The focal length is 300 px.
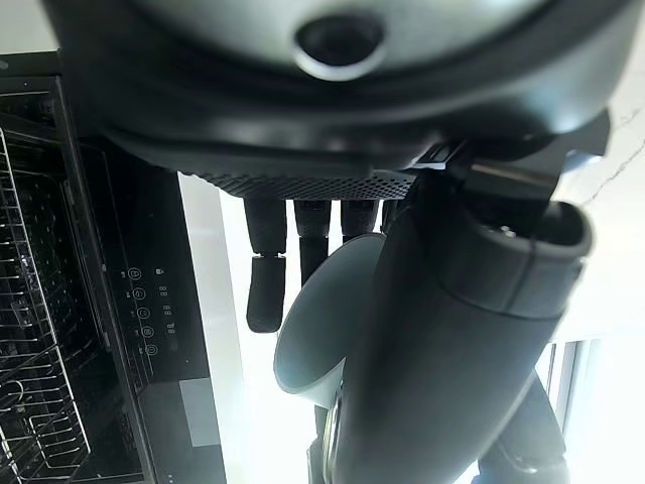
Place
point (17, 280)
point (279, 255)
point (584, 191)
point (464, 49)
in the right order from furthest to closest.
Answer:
point (584, 191), point (17, 280), point (279, 255), point (464, 49)

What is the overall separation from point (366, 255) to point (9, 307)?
18.73 inches

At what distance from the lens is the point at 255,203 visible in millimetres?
138

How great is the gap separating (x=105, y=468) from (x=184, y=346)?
0.704 ft

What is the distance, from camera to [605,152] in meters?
0.05

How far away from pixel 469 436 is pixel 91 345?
47.7cm

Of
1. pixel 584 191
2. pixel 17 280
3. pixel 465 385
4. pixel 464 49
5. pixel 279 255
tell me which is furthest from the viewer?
pixel 584 191

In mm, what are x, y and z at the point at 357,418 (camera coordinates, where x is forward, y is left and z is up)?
(76, -6, -41)

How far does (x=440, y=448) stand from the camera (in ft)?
0.23

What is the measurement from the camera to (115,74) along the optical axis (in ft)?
0.15

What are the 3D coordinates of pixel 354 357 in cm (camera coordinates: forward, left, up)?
(7.6, -0.5, -2.6)

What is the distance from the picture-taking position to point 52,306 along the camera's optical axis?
1.224ft

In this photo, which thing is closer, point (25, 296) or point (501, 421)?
point (501, 421)

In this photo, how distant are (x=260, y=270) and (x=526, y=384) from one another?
0.12m

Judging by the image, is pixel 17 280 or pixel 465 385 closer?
pixel 465 385

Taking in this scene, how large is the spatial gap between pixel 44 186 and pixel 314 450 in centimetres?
43.9

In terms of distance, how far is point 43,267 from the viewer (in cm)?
36.3

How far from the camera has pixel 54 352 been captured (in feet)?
1.24

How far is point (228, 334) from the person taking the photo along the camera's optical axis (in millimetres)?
356

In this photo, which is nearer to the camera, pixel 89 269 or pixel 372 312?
pixel 372 312

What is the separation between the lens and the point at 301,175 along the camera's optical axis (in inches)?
2.52

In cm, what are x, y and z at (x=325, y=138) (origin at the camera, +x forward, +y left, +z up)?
(5.2, 0.2, 2.0)

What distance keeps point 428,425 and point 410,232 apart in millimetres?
43
